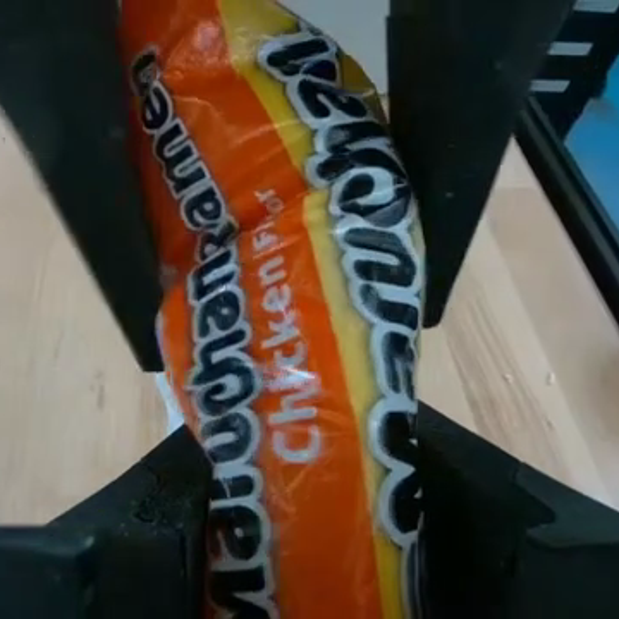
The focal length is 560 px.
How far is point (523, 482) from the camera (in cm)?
6.9
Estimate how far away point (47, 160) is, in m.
0.084
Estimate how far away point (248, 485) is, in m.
0.075
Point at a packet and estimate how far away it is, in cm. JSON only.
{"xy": [281, 208], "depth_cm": 8.7}
